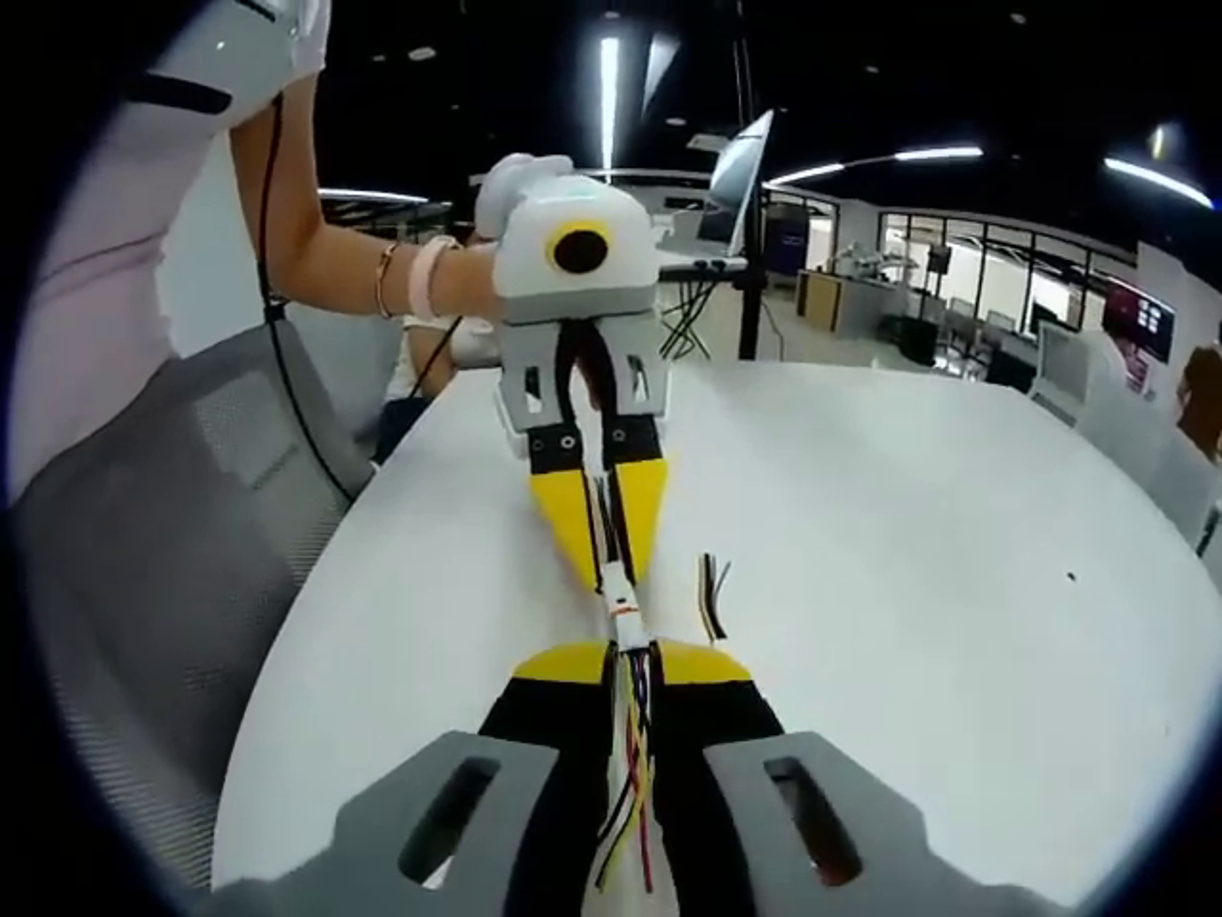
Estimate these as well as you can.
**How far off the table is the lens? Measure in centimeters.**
17.1cm

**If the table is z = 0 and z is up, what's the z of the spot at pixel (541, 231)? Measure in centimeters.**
17.8cm

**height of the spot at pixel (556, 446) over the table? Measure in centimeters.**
9.1cm

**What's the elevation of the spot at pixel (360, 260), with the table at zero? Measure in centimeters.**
18.6cm

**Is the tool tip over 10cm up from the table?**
No

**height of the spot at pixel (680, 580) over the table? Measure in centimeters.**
0.0cm

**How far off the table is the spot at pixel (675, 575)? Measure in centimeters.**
0.0cm

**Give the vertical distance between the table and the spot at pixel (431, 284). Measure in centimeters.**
15.5cm

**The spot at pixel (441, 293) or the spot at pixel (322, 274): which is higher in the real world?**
The spot at pixel (322, 274)

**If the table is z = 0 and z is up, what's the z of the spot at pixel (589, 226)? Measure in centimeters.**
17.9cm

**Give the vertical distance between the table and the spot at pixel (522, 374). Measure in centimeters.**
11.3cm

